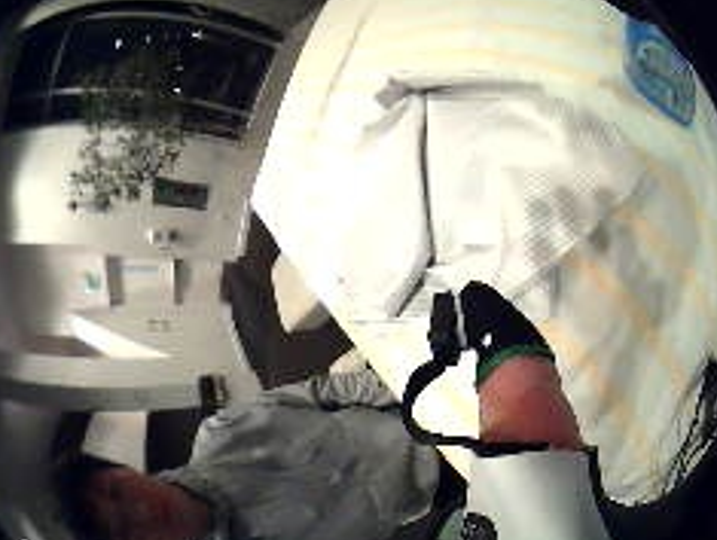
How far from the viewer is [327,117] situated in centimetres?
47.6

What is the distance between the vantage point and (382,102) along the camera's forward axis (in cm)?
27.3

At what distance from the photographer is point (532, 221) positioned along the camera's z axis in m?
0.177

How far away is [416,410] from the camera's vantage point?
280 millimetres

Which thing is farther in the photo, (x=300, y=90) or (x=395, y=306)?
(x=300, y=90)

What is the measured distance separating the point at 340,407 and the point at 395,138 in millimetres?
607

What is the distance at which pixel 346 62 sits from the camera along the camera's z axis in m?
0.439

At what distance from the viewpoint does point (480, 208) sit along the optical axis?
0.213 metres

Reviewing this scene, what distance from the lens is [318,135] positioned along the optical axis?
1.631 ft

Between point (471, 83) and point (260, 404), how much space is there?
669mm

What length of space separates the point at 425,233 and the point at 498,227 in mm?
72

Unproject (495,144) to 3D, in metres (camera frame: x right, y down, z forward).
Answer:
(0.138, -0.126, 0.200)

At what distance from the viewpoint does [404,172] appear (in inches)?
10.37

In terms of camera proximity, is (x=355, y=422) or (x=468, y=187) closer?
(x=468, y=187)

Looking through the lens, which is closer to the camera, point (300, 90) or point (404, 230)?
point (404, 230)

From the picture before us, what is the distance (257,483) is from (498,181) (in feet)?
1.723

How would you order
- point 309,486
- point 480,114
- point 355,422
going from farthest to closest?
point 355,422
point 309,486
point 480,114

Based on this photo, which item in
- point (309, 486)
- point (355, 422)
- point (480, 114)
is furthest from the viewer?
point (355, 422)

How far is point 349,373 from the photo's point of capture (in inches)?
24.51

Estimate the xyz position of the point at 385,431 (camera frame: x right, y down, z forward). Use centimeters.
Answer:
(6.4, 35.6, 45.1)

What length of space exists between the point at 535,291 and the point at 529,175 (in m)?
0.105

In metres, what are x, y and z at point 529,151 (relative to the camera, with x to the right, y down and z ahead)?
(0.159, -0.111, 0.176)

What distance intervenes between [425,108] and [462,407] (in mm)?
370
